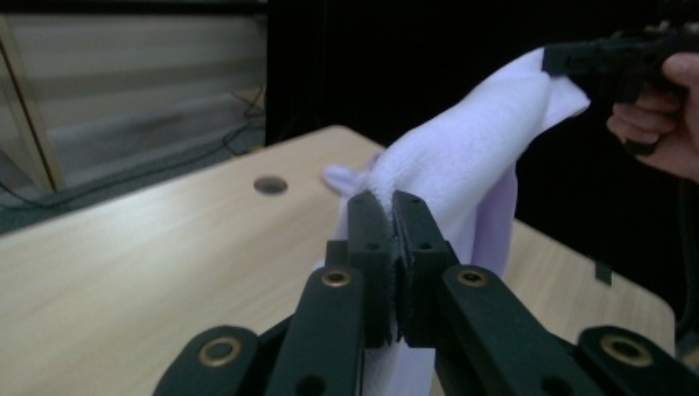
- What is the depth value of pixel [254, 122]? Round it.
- Approx. 213 centimeters
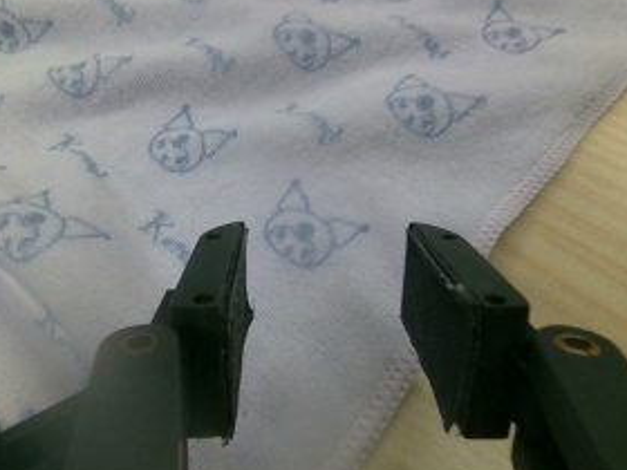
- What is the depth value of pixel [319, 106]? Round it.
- Approx. 17 centimeters
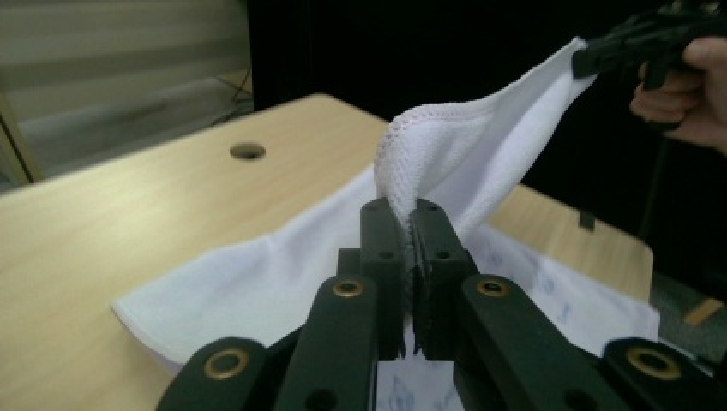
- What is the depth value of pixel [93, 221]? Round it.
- Approx. 38 centimeters
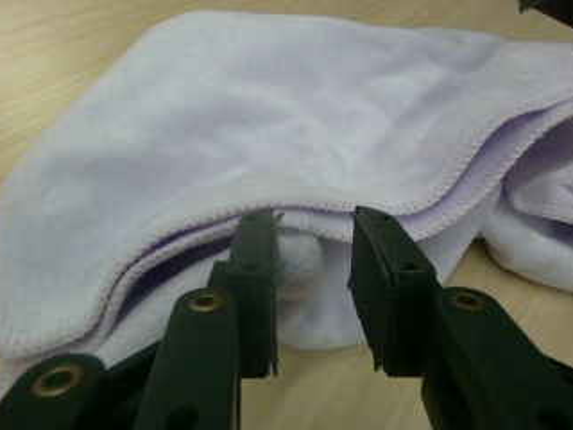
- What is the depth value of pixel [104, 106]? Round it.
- Approx. 17 centimeters
